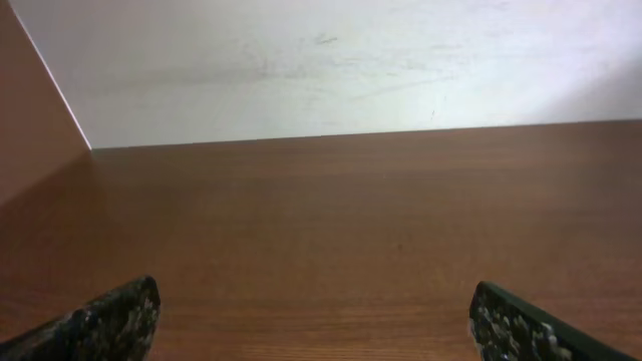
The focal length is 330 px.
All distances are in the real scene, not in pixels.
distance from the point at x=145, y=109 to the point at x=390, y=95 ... 18.4 inches.
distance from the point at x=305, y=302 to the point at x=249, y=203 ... 7.6 inches.
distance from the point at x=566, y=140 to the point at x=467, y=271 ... 14.2 inches.
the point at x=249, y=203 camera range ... 17.8 inches.
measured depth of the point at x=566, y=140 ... 20.5 inches.
